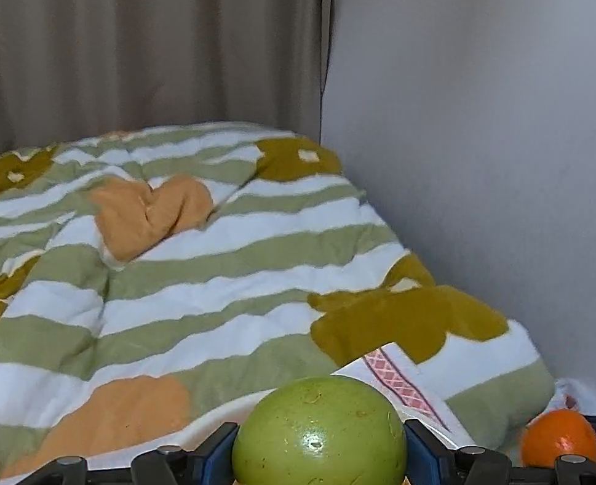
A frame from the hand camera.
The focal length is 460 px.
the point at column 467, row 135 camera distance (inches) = 31.5
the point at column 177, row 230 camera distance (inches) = 30.0
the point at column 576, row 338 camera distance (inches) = 24.8
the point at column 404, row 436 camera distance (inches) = 5.0
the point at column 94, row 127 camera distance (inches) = 46.5
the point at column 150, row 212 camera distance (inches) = 29.7
